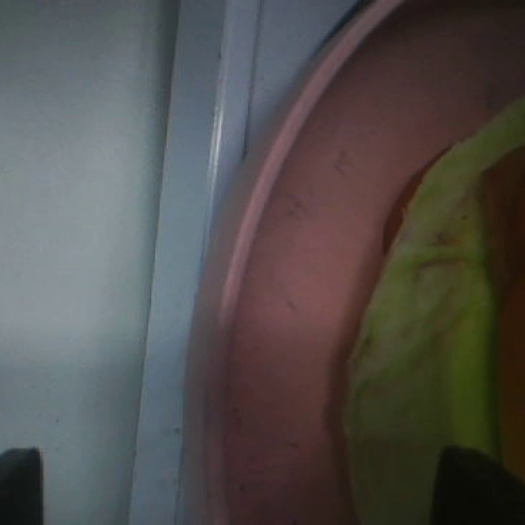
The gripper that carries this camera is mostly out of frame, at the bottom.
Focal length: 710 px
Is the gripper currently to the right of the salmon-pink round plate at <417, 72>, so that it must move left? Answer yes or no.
No
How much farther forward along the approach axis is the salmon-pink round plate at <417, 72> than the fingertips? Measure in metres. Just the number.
0.060
